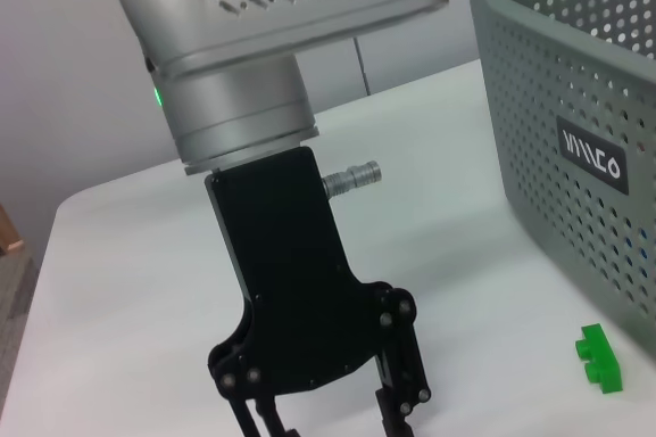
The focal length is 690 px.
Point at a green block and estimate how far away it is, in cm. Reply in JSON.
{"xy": [599, 360], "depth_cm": 32.3}
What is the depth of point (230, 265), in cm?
49.3
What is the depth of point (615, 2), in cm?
46.5
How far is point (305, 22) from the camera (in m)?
0.23
